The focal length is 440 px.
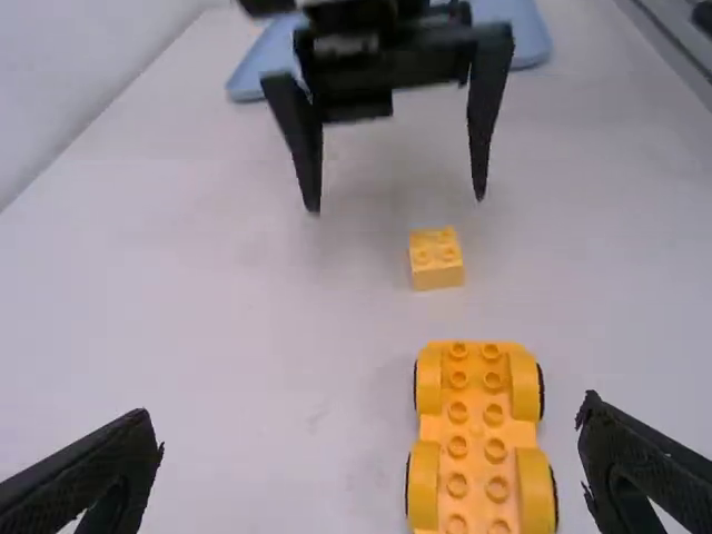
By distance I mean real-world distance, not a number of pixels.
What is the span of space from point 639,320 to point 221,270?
27.6 cm

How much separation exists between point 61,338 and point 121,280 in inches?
2.26

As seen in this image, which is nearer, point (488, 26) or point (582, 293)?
point (488, 26)

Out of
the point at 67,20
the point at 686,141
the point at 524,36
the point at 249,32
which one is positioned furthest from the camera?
the point at 249,32

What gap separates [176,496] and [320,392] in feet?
0.290

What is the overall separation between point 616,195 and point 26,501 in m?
0.351

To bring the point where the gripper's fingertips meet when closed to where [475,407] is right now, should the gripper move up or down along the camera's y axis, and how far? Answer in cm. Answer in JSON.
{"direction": "down", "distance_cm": 2.9}

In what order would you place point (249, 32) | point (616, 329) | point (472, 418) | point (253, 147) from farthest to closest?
point (249, 32)
point (253, 147)
point (616, 329)
point (472, 418)

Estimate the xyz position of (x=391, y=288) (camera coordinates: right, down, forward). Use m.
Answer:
(0.017, 0.011, 0.287)

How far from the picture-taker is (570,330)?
0.803ft

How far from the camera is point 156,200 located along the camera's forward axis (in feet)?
1.338

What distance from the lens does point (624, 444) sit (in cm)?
7.8

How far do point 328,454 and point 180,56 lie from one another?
2.273 ft

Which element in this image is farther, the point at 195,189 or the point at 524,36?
the point at 524,36

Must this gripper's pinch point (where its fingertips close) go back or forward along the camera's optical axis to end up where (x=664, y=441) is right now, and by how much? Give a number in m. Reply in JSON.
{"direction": "back", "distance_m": 0.022}

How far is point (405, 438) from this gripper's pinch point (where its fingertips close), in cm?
13.5

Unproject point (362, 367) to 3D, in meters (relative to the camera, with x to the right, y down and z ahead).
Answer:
(-0.002, 0.055, 0.250)

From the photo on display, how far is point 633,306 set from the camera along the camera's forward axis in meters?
0.248

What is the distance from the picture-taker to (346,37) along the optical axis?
0.782 feet

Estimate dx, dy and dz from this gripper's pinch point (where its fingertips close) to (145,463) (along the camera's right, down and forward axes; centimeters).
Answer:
(-4.6, 0.5, -0.5)

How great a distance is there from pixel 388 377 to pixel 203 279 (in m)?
0.165

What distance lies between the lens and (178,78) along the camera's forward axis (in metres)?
0.619

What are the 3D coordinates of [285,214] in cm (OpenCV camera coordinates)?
(-6.7, -4.7, 36.1)

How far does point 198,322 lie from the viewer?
0.295 m

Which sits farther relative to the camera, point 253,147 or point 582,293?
point 253,147

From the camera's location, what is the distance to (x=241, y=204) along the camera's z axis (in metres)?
0.381

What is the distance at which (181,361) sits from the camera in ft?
0.903
